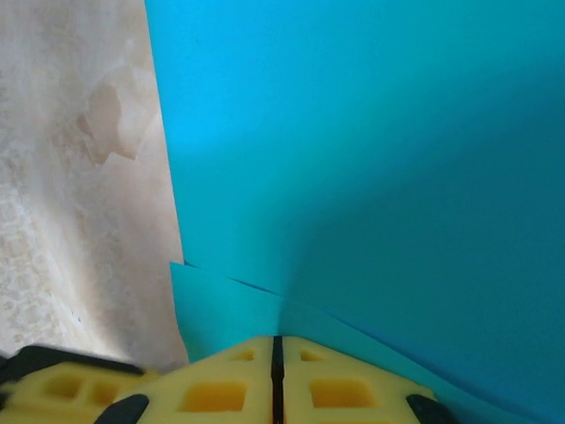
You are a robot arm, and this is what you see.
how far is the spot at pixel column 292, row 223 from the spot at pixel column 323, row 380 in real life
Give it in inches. 1.3in
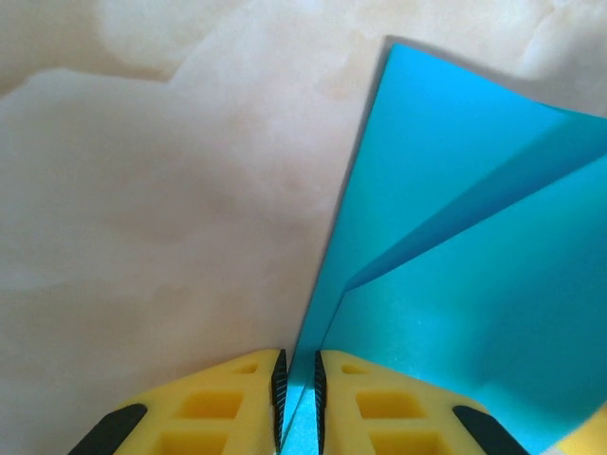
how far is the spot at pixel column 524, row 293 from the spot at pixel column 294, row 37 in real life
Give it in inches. 3.6in
